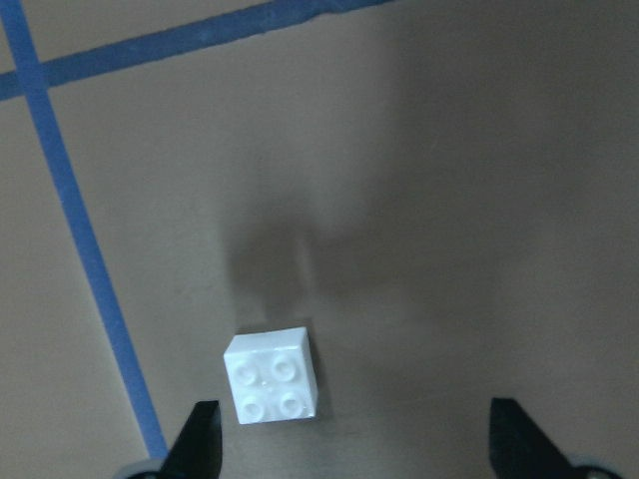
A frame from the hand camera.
<question>What's the z-distance of the surface at (131,411) from the camera?
a) 13.2 in b) 8.4 in</question>
<answer>b) 8.4 in</answer>
<question>Give the 3D distance separating the surface at (150,249) and the surface at (192,91).
a) 2.7 in b) 1.4 in c) 0.4 in d) 0.8 in</question>
<answer>a) 2.7 in</answer>
<question>17 in: is the surface at (397,205) farther than that from the camera?
a) No b) Yes</question>
<answer>a) No</answer>
<question>distance from camera to the surface at (150,249)?
a) 7.8 in b) 4.8 in</question>
<answer>a) 7.8 in</answer>
